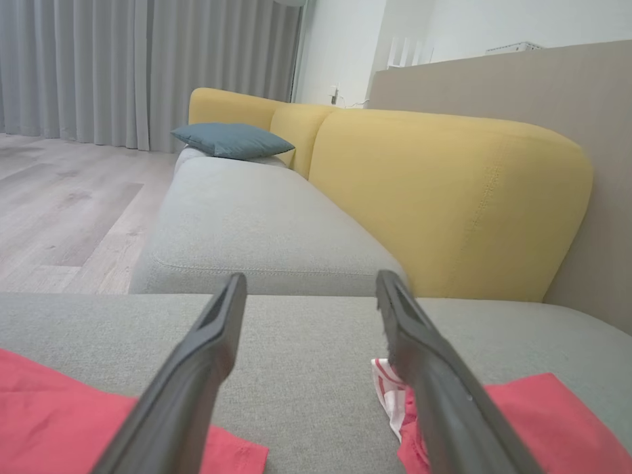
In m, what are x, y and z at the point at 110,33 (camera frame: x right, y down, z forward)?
(-1.849, -1.834, 2.940)

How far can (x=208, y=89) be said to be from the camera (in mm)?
2721

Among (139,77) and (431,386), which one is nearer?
(431,386)

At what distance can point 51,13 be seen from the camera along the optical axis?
2.77 metres

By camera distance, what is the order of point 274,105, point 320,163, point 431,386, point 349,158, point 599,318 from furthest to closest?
point 274,105 → point 320,163 → point 349,158 → point 599,318 → point 431,386

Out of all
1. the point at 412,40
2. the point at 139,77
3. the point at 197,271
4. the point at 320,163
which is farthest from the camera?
the point at 139,77

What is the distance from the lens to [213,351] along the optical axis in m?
0.07

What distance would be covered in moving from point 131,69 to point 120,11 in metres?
0.47

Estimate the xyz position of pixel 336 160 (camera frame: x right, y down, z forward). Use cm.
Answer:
(8.3, -30.2, 132.3)

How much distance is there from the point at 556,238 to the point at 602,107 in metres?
0.32

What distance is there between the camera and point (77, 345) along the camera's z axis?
0.29 metres

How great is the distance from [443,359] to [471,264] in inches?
26.41

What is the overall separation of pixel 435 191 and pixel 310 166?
103.8cm

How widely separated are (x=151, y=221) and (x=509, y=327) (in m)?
1.58

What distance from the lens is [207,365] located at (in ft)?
0.24

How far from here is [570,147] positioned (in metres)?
0.67

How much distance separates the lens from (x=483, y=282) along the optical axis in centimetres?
69.0

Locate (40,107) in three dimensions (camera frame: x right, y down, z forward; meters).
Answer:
(-2.538, -1.200, 2.957)

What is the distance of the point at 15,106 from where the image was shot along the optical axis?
2901mm

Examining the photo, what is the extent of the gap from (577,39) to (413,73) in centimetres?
58.1

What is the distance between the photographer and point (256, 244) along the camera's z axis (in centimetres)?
65.1

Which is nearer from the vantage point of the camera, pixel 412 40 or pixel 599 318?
pixel 599 318

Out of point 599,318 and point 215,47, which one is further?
point 215,47
